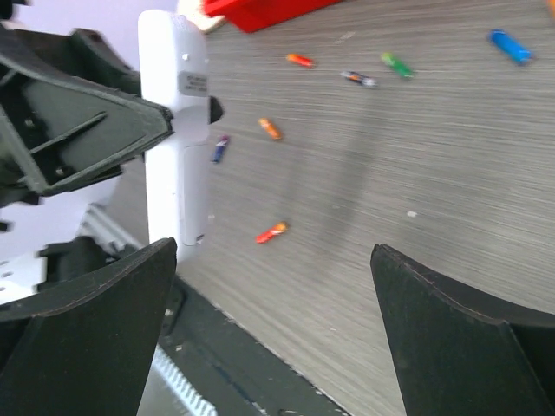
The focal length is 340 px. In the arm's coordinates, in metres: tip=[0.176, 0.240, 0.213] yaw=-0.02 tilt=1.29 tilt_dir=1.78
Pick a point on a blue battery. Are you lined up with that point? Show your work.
Blue battery: pixel (519, 54)
Where the gripper would land if lowered straight down: (417, 287)
Error right in the picture: about 0.111 m
Error up in the picture: about 0.181 m
Picture right, in the arm's axes = (cos(yaw), sin(yaw)) = (cos(-0.02), sin(-0.02)) = (1.000, -0.020)
Picture up, in the arm's axes = (-sin(yaw), cos(yaw)) = (0.020, 1.000)
Move = error right * picture right + error up * picture up = 0.111 * (1.000, -0.020) + 0.181 * (0.020, 1.000) = (0.115, 0.179) m
Target = tip + move = (0.176, 0.240) + (0.115, 0.179) = (0.291, 0.419) m
Distance to move = sqrt(0.115^2 + 0.179^2) = 0.213 m
Lined up (within 0.02 m)? 0.213 >= 0.02, so no
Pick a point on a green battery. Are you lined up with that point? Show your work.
Green battery: pixel (392, 61)
Where the gripper would land if lowered straight down: (417, 287)
Error right in the picture: about 0.010 m, ignoring height (the point only appears left of the landing spot because of the viewpoint)
Error up in the picture: about 0.228 m
Picture right, in the arm's axes = (cos(yaw), sin(yaw)) = (cos(-0.02), sin(-0.02)) = (1.000, -0.020)
Picture up, in the arm's axes = (-sin(yaw), cos(yaw)) = (0.020, 1.000)
Move = error right * picture right + error up * picture up = 0.010 * (1.000, -0.020) + 0.228 * (0.020, 1.000) = (0.015, 0.228) m
Target = tip + move = (0.176, 0.240) + (0.015, 0.228) = (0.191, 0.468) m
Distance to move = sqrt(0.015^2 + 0.228^2) = 0.228 m
Lined up (within 0.02 m)? 0.228 >= 0.02, so no
